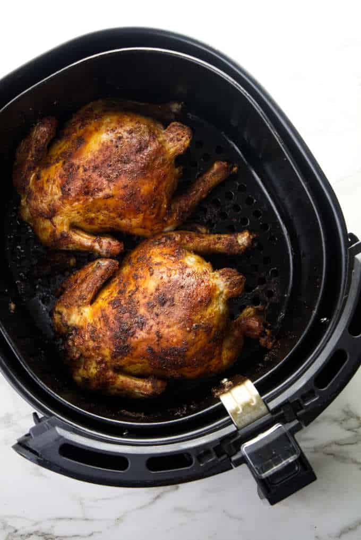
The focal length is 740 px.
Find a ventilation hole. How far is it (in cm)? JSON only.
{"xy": [93, 458], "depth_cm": 52.4}
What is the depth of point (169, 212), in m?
0.598
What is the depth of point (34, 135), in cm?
59.0
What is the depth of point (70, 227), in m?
0.593
